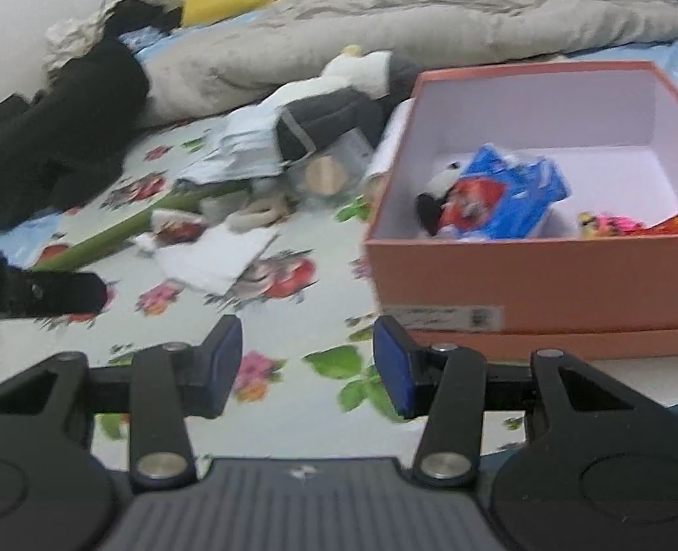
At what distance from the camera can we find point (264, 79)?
853mm

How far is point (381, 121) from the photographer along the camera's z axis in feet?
2.14

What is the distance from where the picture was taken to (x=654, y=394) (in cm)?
30.8

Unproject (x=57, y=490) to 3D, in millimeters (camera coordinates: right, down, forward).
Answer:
(-34, 28, 48)

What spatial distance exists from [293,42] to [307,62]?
0.06m

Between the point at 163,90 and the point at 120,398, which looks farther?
the point at 163,90

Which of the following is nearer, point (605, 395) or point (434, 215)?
point (605, 395)

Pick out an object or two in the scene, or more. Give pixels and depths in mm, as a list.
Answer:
- plush (337,101): 605 mm
- sheet (298,316): 464 mm
- box (559,277): 304 mm

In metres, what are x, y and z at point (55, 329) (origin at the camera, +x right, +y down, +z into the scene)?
(-0.342, 0.076, 0.517)

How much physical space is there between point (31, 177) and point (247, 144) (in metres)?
0.47

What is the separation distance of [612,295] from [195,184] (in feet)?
1.71

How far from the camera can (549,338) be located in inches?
13.37

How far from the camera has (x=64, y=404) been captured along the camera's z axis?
69mm

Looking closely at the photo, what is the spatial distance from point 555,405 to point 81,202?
0.84m

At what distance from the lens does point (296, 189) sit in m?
0.64

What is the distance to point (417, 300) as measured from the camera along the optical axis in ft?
1.16

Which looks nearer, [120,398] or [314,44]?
[120,398]

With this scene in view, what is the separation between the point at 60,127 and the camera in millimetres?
729
